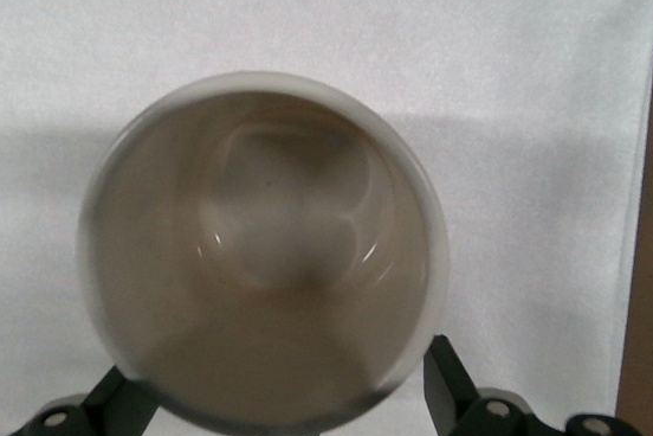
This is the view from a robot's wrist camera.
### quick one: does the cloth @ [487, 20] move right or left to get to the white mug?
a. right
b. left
b

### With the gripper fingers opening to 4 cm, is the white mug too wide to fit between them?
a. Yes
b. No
a

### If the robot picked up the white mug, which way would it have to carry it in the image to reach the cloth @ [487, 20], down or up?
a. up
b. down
a

